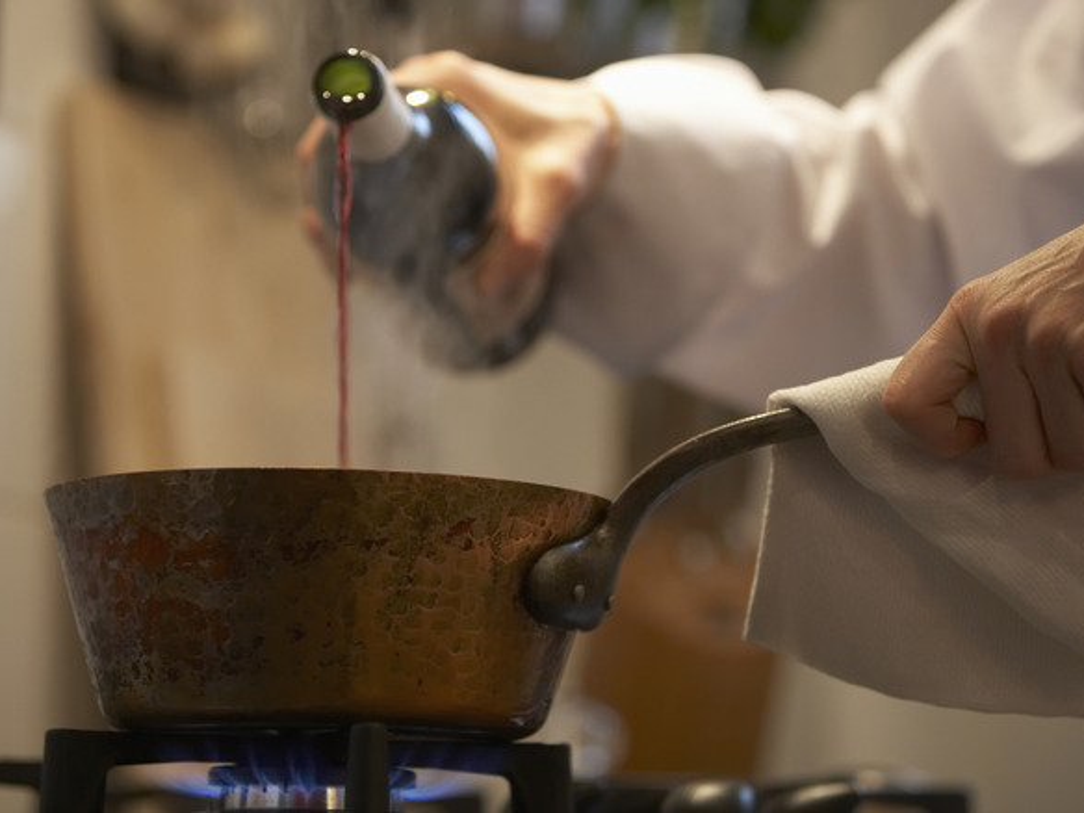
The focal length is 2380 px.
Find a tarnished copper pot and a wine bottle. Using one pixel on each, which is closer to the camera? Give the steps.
Tarnished copper pot: pixel (348, 589), depth ≈ 78.1 cm
Wine bottle: pixel (422, 205), depth ≈ 99.7 cm
Compare the depths: 78.1 < 99.7
Answer: tarnished copper pot
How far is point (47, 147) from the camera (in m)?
1.385
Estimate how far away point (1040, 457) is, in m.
0.785
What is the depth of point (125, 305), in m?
1.398
